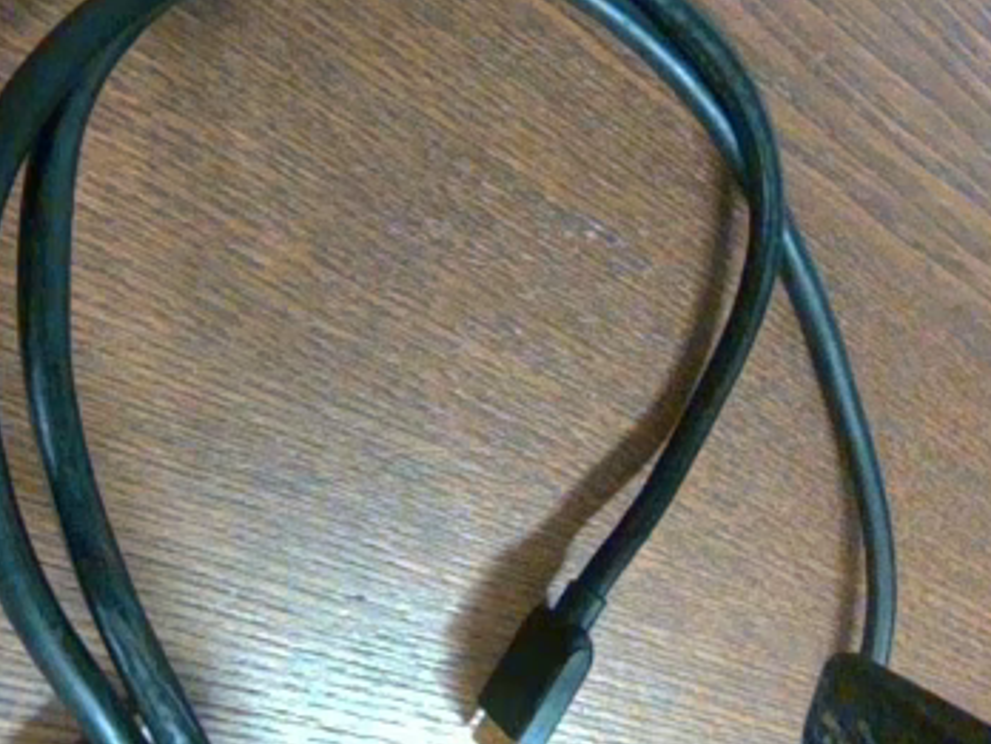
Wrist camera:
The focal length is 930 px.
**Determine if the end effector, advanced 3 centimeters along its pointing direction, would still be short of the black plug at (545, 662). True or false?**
True

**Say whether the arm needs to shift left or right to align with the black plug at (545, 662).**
right

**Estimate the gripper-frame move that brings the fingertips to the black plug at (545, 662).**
Right by 3.0 centimeters / down by 4.7 centimeters / forward by 5.4 centimeters

